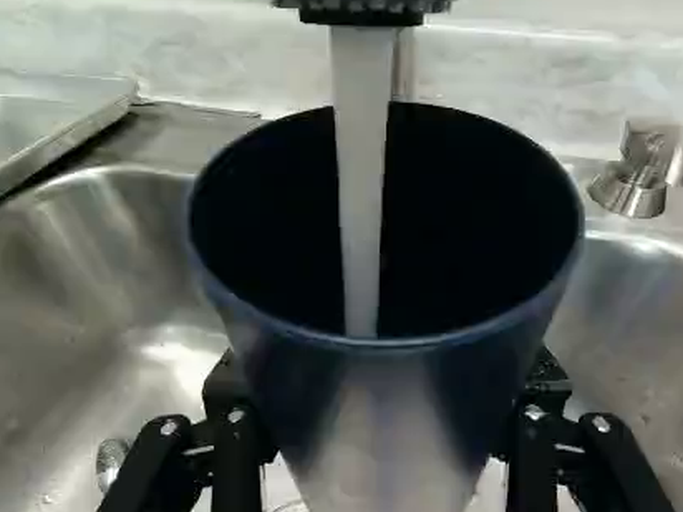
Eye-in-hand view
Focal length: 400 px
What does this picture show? A gripper holds a dark blue container under a stream of running water at a stainless steel sink.
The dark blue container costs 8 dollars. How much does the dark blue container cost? The dark blue container costs 8 dollars.
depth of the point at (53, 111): 38.9 cm
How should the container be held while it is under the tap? Upright, with a steady grip.
